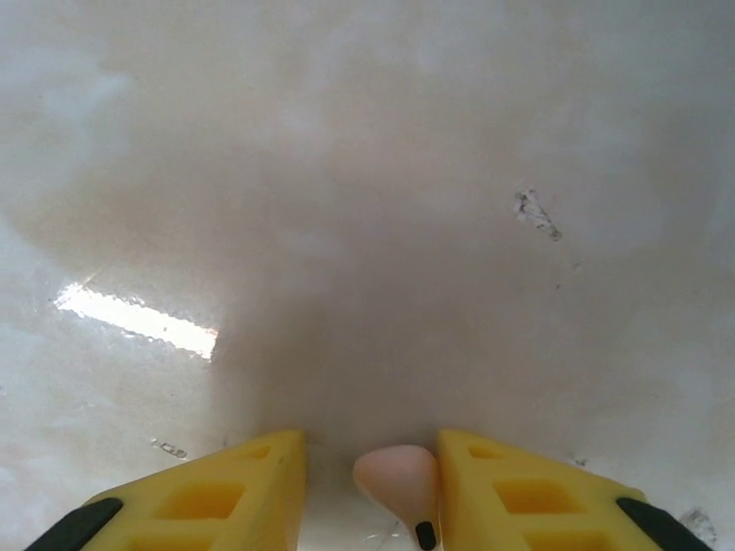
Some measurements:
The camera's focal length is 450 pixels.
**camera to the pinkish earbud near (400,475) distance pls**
8.9 centimeters.

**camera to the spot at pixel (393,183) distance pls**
8.0 centimeters.

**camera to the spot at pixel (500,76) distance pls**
7.6 centimeters.

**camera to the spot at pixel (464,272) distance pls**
8.4 centimeters.

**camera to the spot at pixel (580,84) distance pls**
7.7 centimeters.

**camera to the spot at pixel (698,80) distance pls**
7.7 centimeters.

